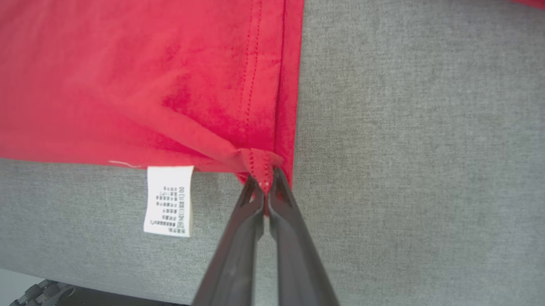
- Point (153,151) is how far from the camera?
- ~126mm
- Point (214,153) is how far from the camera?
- ~112mm
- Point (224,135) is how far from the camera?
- ~117mm
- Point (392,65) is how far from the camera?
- ~106mm
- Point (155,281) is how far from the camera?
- ~145mm
